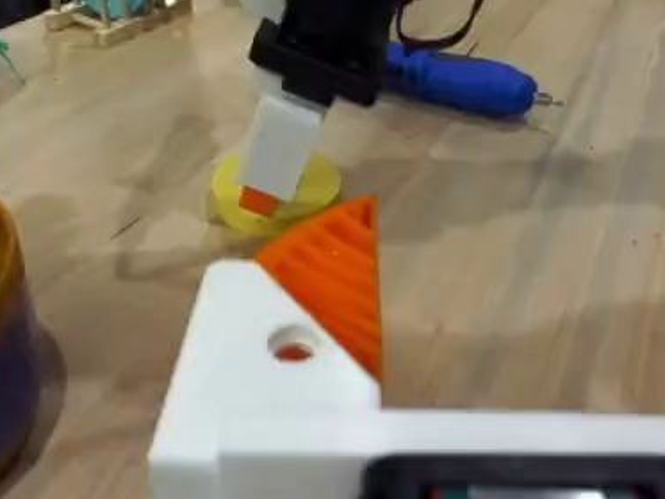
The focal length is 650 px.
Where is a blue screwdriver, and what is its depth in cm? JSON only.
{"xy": [478, 86], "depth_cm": 54.9}
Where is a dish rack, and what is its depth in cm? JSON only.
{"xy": [114, 29], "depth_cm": 63.6}
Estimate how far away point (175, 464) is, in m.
0.111
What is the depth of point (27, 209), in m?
0.433
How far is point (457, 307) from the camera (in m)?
0.383
